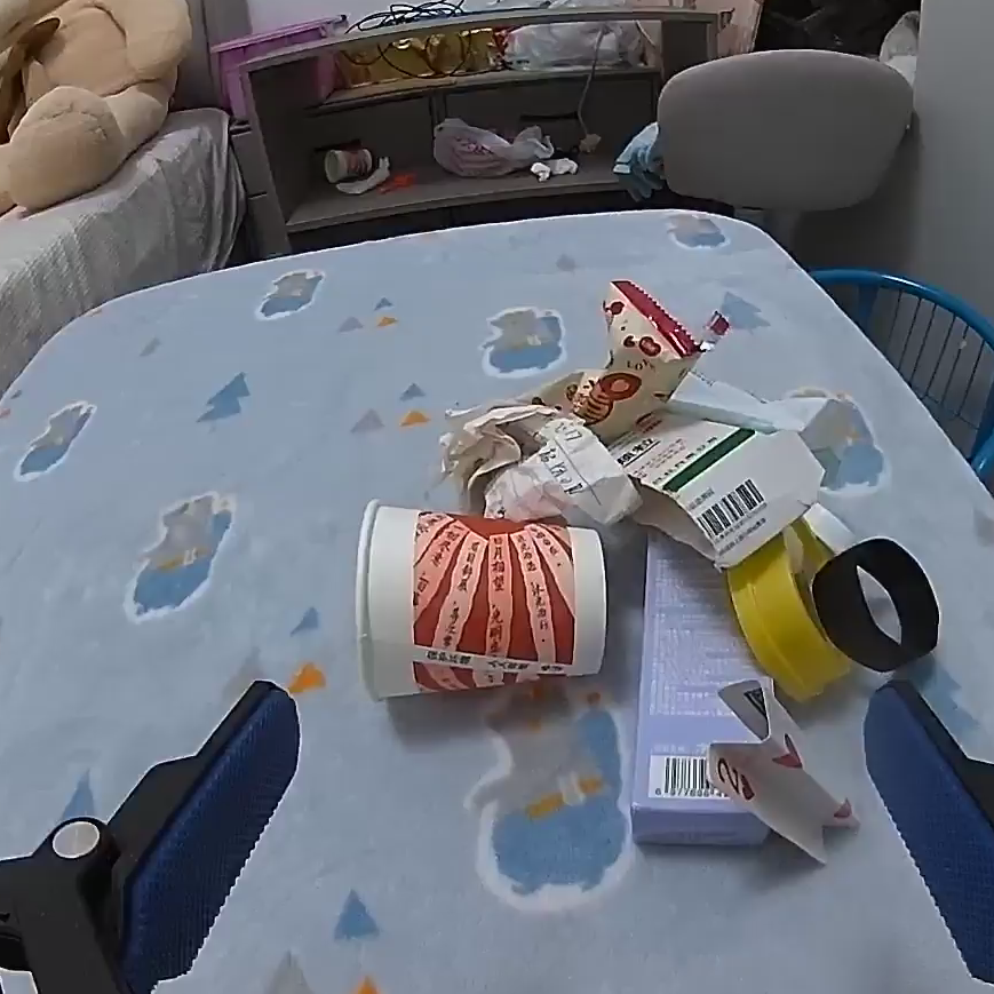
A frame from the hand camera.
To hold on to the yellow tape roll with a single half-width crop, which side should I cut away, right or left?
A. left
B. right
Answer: A.
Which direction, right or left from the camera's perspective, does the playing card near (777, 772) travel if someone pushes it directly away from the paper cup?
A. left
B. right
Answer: B.
